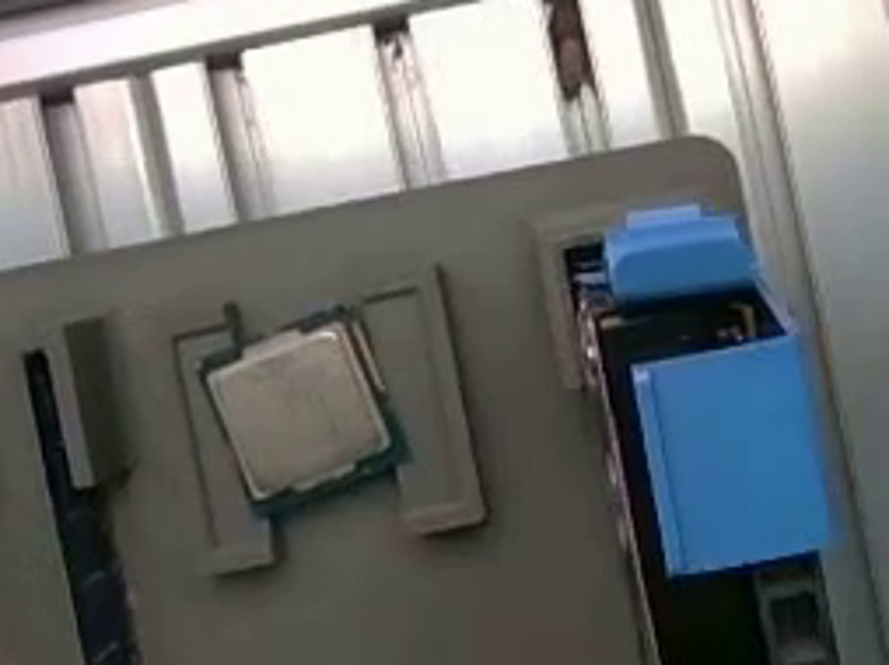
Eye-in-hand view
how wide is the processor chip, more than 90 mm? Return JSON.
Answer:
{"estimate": false}
